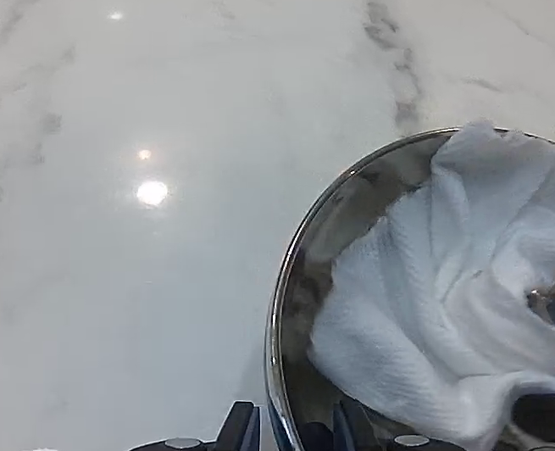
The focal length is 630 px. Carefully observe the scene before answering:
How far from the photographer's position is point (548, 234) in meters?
0.16

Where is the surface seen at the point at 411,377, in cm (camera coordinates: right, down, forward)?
(3.4, 3.8, 15.4)

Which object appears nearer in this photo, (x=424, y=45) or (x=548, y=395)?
(x=548, y=395)

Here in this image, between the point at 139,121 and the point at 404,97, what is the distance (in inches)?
4.47

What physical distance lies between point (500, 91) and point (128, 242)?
184 millimetres

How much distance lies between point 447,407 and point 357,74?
166mm

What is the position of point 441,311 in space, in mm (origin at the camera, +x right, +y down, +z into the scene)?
(44, 23, 163)

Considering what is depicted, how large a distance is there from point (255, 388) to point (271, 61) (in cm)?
14.5

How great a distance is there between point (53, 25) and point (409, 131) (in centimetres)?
16.8

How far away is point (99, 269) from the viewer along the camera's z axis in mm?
210

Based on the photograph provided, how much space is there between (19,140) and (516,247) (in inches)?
7.31

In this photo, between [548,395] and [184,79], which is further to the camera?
[184,79]

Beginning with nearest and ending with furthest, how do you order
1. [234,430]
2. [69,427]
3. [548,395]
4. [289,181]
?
[234,430] → [548,395] → [69,427] → [289,181]

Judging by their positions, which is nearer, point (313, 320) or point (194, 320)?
point (313, 320)

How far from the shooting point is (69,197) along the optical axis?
0.734ft

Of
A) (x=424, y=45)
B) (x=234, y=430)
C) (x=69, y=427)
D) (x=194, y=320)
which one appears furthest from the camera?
(x=424, y=45)

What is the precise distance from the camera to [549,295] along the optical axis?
0.17 m

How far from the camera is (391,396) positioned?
0.506ft

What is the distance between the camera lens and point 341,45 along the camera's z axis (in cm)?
28.3

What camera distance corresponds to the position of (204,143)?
0.24 m

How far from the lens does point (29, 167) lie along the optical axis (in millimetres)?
229

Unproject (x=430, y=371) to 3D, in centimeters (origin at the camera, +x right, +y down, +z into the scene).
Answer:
(3.9, 3.7, 15.5)

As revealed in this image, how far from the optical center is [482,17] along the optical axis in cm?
31.1
